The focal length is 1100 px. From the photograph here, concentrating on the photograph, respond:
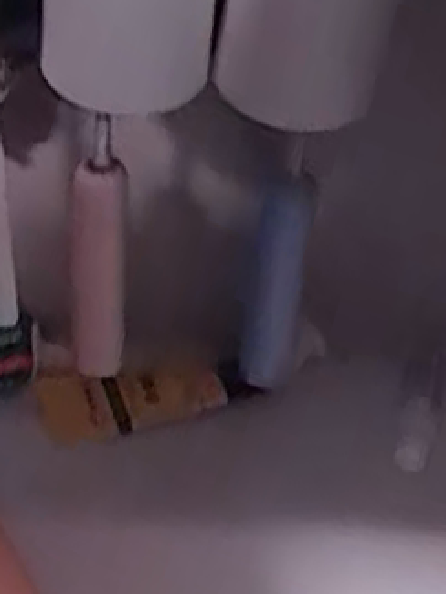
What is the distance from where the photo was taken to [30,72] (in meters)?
0.513

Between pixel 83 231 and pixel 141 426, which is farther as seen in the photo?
pixel 141 426

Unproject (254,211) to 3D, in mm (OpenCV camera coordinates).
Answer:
(18, -48, 636)

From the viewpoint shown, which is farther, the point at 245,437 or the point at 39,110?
the point at 245,437

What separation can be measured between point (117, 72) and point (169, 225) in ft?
0.791

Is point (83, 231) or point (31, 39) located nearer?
point (31, 39)

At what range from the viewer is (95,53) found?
44.2 cm

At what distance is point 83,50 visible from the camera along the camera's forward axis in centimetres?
44.8

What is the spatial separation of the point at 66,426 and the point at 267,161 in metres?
0.192

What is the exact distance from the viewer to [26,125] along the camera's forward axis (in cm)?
56.4

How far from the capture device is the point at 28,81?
524 mm

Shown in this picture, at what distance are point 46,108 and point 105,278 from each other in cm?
9.6

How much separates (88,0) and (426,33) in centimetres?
35.2

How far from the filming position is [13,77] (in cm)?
51.7

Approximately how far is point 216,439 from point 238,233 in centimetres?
12.2

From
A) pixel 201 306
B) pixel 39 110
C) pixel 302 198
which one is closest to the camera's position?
pixel 39 110

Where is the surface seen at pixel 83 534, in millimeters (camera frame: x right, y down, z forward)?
(-78, 132, 604)

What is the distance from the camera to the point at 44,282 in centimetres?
67.3

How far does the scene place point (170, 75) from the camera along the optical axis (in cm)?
43.6

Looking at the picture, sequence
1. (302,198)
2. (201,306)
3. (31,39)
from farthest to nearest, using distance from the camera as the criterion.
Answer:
(201,306)
(302,198)
(31,39)

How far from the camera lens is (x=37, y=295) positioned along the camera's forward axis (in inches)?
26.75

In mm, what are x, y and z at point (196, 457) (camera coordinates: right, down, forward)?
(-15, 91, 622)
